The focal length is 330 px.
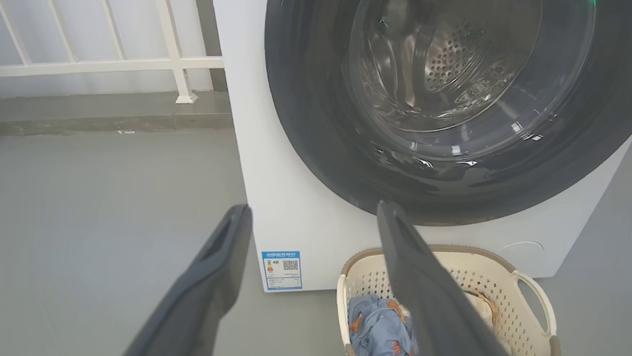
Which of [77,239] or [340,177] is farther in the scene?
[77,239]

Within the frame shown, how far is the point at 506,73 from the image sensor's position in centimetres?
44.5

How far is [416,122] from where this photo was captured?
0.476 m

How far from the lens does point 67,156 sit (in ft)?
3.390

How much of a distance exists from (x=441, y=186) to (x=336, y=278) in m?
0.265

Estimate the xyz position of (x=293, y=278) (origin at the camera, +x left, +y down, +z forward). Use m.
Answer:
(0.040, 0.181, 0.607)

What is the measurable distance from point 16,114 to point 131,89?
14.86 inches

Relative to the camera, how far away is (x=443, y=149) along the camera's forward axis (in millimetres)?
486

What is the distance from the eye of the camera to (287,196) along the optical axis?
49.9cm

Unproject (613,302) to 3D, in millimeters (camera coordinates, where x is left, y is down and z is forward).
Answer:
(-568, 238, 612)

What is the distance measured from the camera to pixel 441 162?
18.60 inches

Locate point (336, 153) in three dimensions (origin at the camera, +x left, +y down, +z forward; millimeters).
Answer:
(-26, -31, 424)

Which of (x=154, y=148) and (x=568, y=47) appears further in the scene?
(x=154, y=148)

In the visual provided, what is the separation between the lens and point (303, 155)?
16.68 inches

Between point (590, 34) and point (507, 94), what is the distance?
0.121 m

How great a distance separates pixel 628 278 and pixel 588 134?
454 millimetres

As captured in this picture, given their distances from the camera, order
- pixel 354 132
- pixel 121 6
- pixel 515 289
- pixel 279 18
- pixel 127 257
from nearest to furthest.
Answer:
pixel 279 18
pixel 354 132
pixel 515 289
pixel 127 257
pixel 121 6

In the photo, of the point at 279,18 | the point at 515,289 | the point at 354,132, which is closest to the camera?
the point at 279,18

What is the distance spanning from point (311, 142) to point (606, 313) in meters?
0.641

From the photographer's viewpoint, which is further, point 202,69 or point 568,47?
point 202,69

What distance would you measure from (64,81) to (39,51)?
0.139m

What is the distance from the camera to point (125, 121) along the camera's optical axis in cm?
111.0

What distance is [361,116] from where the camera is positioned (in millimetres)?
429
